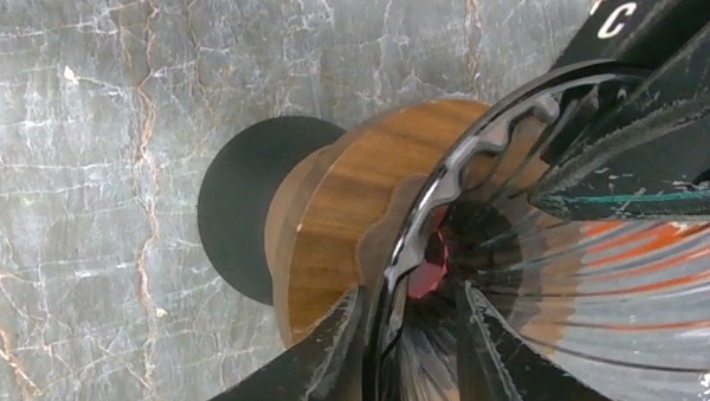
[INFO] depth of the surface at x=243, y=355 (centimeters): 29.6
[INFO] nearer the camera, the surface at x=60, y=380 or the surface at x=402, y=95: surface at x=60, y=380
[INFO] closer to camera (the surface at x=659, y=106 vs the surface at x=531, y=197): surface at x=659, y=106
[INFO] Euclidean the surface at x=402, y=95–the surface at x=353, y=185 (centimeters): 17.6
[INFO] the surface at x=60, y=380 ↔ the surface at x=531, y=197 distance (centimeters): 22.0
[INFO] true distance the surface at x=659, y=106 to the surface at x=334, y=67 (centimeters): 21.1
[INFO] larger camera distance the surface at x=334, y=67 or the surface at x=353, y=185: surface at x=334, y=67
